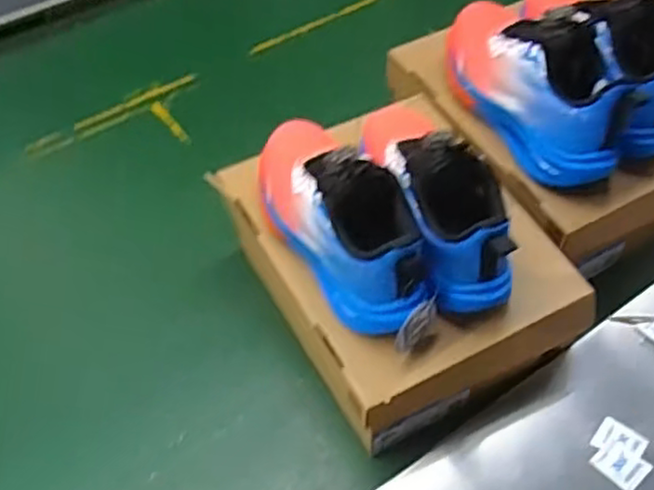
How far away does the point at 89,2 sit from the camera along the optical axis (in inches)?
40.68

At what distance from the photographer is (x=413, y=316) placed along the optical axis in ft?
1.78

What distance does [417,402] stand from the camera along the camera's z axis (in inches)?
23.69

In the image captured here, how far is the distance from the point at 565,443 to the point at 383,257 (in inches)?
10.08

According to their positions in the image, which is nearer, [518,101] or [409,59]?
[518,101]

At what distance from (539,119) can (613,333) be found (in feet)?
0.74

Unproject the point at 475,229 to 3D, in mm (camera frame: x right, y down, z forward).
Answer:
(114, -12, 520)

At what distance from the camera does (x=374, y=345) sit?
0.57 meters

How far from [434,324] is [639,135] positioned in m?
0.29

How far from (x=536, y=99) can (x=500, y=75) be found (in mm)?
57

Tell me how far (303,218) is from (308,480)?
0.794 ft

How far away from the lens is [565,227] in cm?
63.9

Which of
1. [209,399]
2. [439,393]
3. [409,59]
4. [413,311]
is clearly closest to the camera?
[413,311]

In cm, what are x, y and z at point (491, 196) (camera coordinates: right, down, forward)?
(13.6, -3.9, 56.3)

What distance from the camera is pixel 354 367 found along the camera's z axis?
1.838ft

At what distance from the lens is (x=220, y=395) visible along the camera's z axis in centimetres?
67.8

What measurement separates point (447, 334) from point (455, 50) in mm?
323

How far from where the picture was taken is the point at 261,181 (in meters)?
0.65

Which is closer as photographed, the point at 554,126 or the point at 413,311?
the point at 413,311

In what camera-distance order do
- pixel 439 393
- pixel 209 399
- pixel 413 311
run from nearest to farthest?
pixel 413 311, pixel 439 393, pixel 209 399

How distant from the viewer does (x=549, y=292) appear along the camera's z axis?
60.1cm

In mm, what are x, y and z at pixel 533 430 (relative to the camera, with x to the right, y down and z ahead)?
(190, 170, 591)

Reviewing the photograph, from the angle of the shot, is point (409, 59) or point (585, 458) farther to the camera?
point (409, 59)
